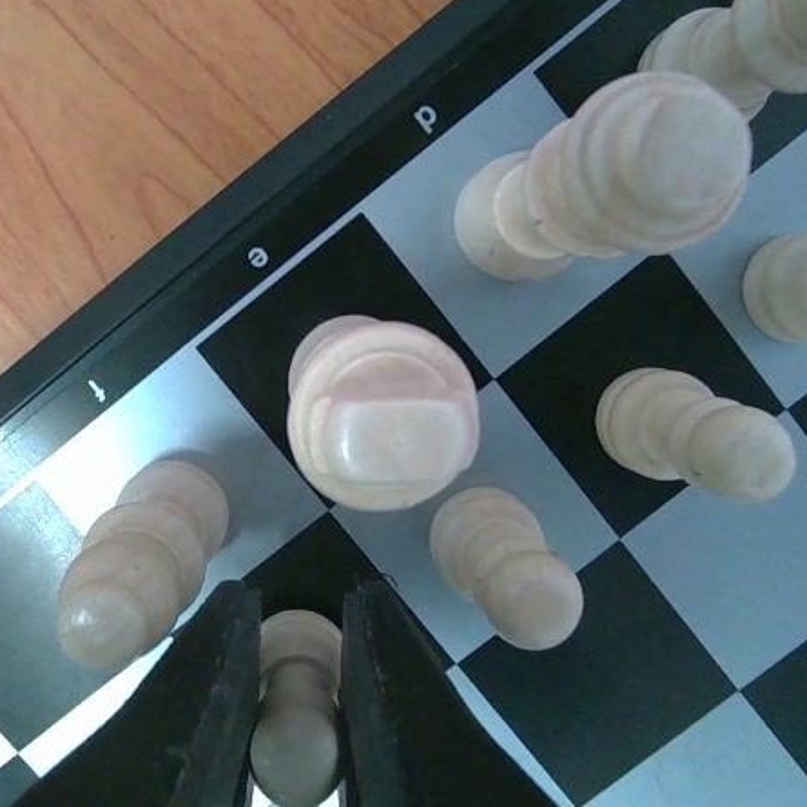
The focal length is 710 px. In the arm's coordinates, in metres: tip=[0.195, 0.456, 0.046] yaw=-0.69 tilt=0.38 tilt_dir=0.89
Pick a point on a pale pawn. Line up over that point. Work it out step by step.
Pale pawn: at (300, 735)
Spot straight below the gripper: (308, 615)
Error right in the picture ≈ -0.001 m
Error up in the picture ≈ -0.007 m
Picture right, in the arm's axes = (cos(yaw), sin(yaw)) = (cos(-0.69), sin(-0.69)) = (0.771, -0.637)
Picture up, in the arm's axes = (-sin(yaw), cos(yaw)) = (0.637, 0.771)
Move = error right * picture right + error up * picture up = -0.001 * (0.771, -0.637) + (-0.007) * (0.637, 0.771) = (-0.005, -0.005) m
New position = tip + move = (0.195, 0.456) + (-0.005, -0.005) = (0.190, 0.451) m
Distance to move = sqrt((-0.005)^2 + (-0.005)^2) = 0.007 m
Lined up before the move (within 0.02 m)? 0.007 < 0.02, so yes
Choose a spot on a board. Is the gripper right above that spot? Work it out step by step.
Board: at (699, 563)
Spot straight below the gripper: (308, 615)
Error right in the picture ≈ 0.060 m
Error up in the picture ≈ 0.003 m
Picture right, in the arm's axes = (cos(yaw), sin(yaw)) = (cos(-0.69), sin(-0.69)) = (0.771, -0.637)
Picture up, in the arm's axes = (-sin(yaw), cos(yaw)) = (0.637, 0.771)
Move = error right * picture right + error up * picture up = 0.060 * (0.771, -0.637) + 0.003 * (0.637, 0.771) = (0.048, -0.036) m
New position = tip + move = (0.195, 0.456) + (0.048, -0.036) = (0.243, 0.420) m
Distance to move = sqrt(0.048^2 + (-0.036)^2) = 0.060 m
Lined up (within 0.02 m)? 0.060 >= 0.02, so no
